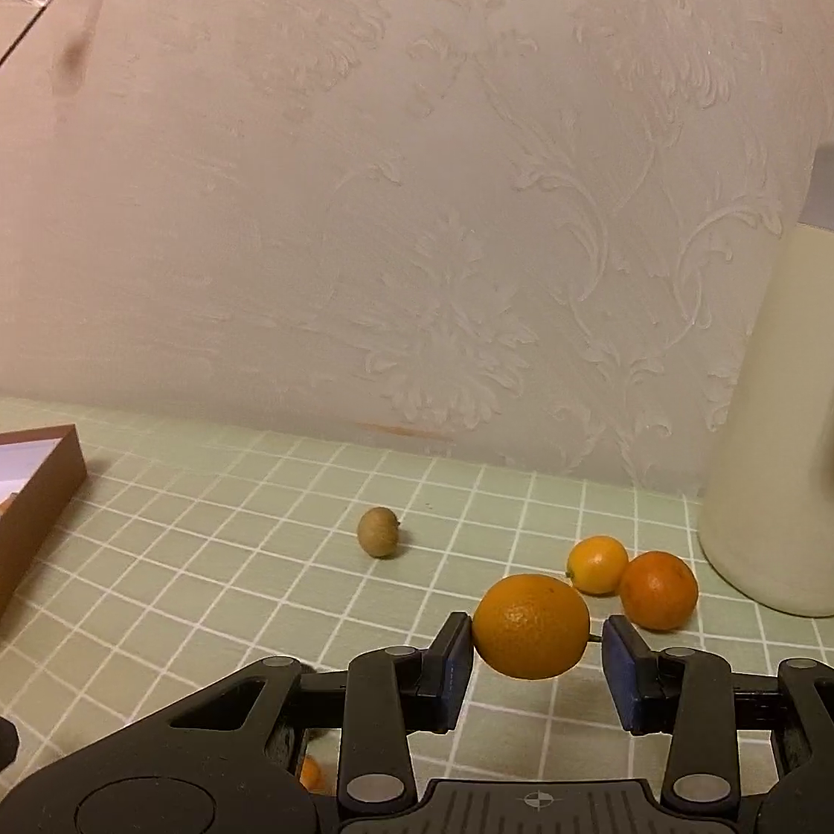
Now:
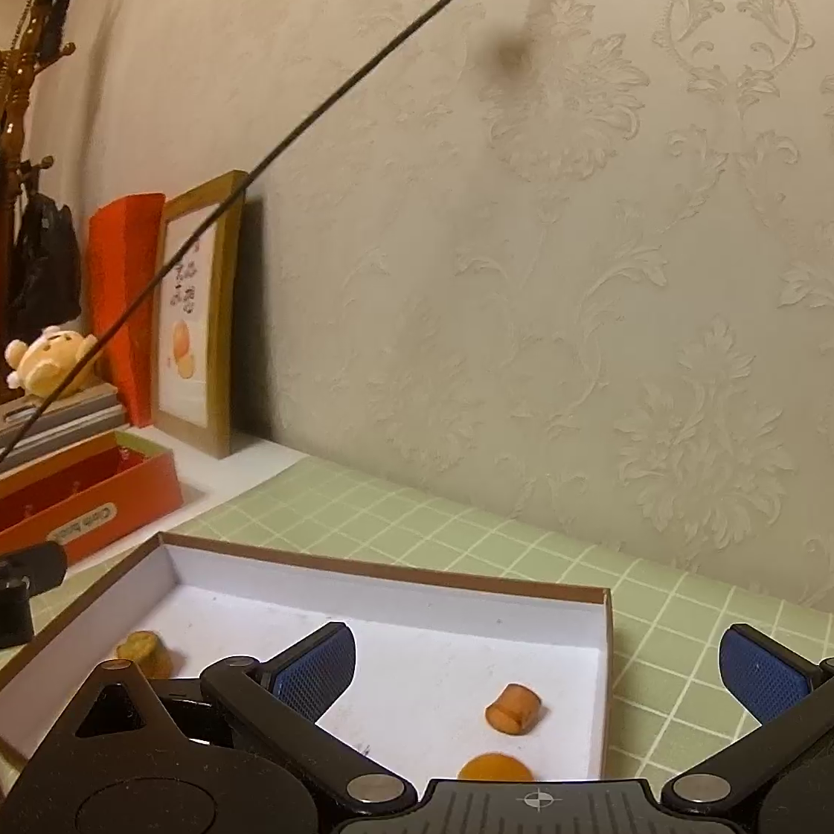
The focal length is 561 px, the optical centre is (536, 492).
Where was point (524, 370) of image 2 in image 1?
[79, 287]
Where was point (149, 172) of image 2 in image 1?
out of view
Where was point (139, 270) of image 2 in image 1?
out of view
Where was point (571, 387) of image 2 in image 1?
[103, 293]
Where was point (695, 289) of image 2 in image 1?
[157, 200]
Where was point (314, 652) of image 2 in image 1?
on the gripper
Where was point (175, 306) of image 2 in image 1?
out of view
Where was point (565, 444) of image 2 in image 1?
[106, 337]
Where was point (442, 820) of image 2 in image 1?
on the gripper
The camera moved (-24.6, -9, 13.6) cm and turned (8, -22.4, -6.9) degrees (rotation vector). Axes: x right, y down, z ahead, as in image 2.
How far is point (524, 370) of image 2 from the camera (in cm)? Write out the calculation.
In image 1: (79, 287)
Lens distortion: too large to triangulate
Depth by eye ~ 44.5 cm
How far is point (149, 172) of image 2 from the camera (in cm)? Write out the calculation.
In image 1: out of view, so can't triangulate
Depth by eye ~ 67.4 cm
